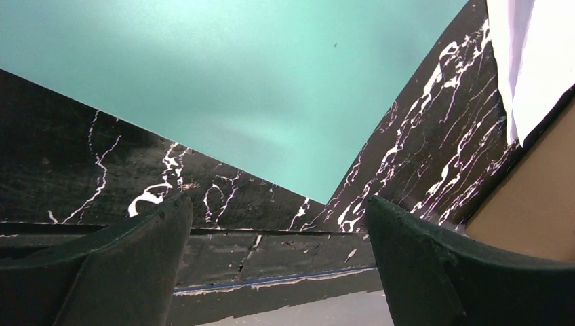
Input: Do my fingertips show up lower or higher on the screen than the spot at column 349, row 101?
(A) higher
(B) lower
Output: (B)
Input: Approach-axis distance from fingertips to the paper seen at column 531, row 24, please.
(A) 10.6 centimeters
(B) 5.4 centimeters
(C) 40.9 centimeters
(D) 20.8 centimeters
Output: (D)
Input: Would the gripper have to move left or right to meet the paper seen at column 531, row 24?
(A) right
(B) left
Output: (A)
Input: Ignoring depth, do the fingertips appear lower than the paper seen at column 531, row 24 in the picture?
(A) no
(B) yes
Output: (B)
